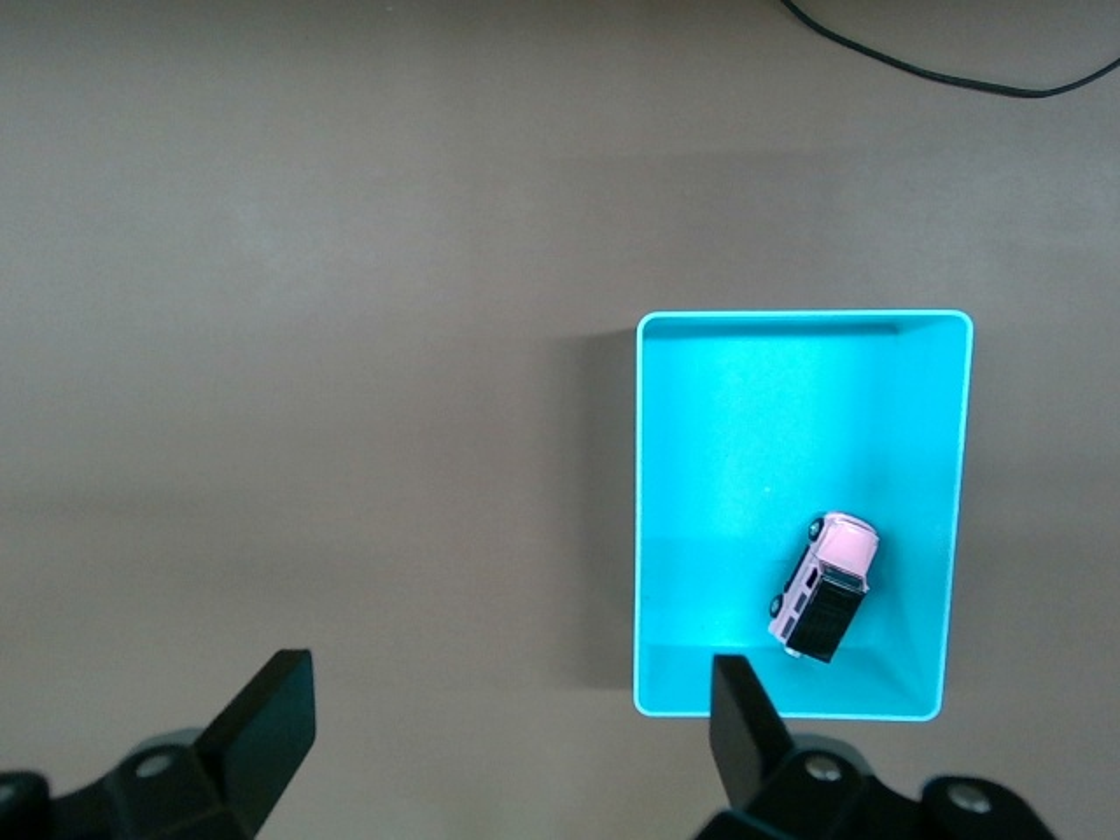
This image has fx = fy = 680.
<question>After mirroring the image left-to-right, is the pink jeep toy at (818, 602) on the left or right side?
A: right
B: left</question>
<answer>B</answer>
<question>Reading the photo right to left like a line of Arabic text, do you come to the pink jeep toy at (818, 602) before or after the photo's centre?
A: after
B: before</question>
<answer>B</answer>
